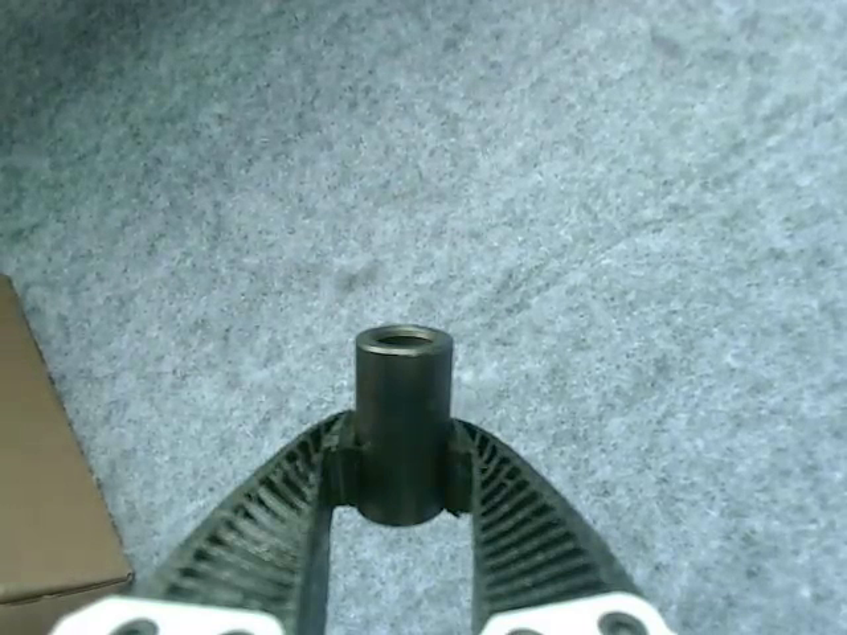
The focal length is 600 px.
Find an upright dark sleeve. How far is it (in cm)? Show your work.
Position in the image: (404, 412)
Endpoints: (401, 526), (404, 326)
Apparent span = √((404 - 401)² + (526 - 326)²) = 200 px
Actual span ≈ 3.7 cm
Distance = focal length · actual span / apparent span = 600 · 3.7 / 200 = 11.1 cm
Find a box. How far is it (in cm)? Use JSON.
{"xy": [41, 502], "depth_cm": 19.2}
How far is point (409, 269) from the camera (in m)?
0.200
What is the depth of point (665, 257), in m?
0.176
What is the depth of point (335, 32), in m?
0.236
